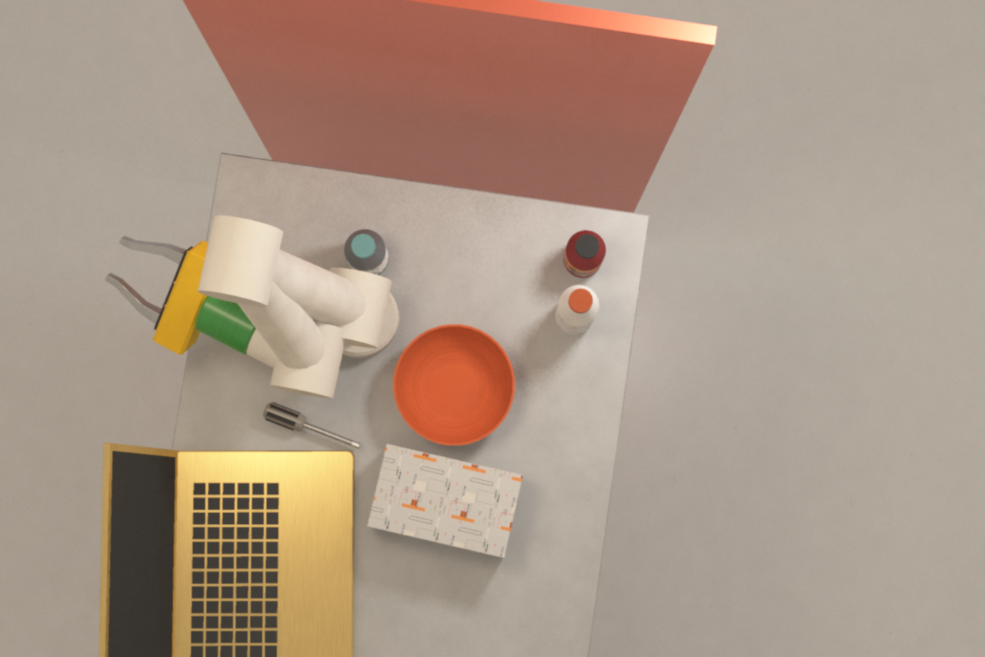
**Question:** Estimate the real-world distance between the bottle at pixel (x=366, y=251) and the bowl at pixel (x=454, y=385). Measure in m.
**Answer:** 0.22

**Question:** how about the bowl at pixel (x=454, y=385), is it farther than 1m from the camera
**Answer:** Yes.

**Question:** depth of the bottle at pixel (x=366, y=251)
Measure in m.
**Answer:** 2.30

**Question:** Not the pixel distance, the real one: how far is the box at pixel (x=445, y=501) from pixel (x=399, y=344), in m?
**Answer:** 0.23

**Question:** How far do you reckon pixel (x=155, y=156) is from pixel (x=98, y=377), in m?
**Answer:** 0.42

